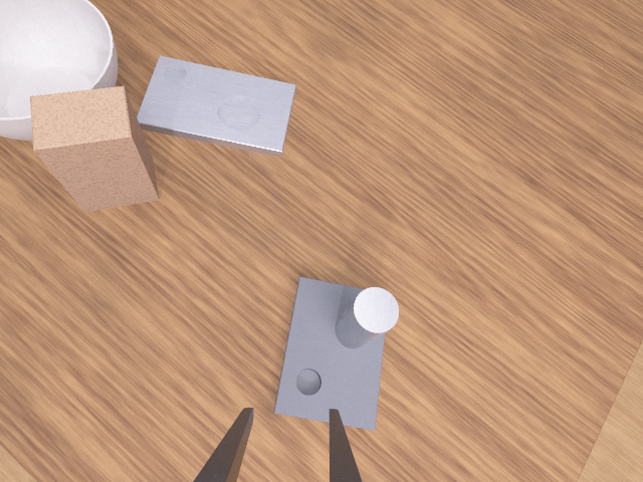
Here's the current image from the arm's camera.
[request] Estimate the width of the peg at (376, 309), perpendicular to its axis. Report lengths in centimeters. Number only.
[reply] 2.4
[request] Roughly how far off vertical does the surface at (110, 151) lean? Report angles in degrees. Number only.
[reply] 0
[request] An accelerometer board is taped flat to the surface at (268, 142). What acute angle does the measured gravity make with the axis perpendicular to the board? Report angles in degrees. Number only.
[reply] 0
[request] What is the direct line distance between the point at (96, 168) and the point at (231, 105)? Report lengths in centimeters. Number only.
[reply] 11.9
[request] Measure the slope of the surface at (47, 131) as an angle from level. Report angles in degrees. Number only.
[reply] 0
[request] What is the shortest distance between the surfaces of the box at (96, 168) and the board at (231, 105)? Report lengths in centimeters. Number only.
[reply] 2.1
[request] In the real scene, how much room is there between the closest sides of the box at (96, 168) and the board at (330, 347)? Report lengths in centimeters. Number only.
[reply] 11.0
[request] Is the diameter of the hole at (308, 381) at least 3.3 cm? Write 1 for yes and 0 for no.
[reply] 0
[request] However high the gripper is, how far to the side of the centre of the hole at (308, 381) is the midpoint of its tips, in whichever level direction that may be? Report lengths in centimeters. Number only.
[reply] 2.7
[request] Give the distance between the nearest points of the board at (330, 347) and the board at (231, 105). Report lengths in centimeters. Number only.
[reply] 9.5
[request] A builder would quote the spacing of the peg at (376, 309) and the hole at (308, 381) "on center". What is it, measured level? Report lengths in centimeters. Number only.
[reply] 4.2
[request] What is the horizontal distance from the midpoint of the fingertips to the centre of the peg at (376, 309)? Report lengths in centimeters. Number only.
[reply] 6.9
